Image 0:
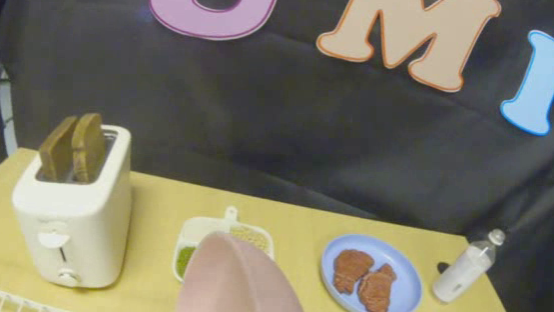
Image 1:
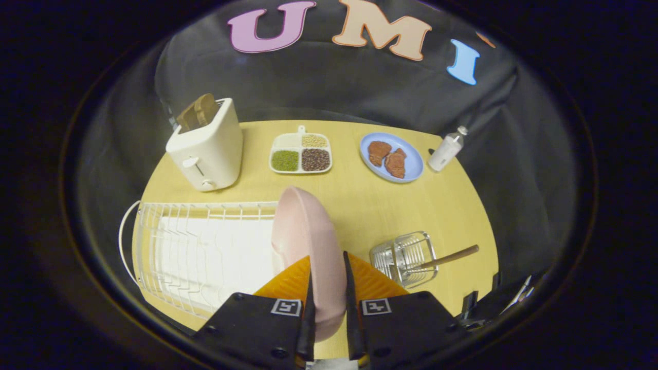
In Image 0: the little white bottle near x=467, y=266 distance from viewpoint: 46.5 centimeters
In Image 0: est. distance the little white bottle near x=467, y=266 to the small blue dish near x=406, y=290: 12.2 centimeters
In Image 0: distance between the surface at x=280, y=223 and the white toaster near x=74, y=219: 39.7 centimeters
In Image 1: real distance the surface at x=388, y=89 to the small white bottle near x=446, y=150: 35.3 centimeters
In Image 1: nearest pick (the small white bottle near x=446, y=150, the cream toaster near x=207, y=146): the cream toaster
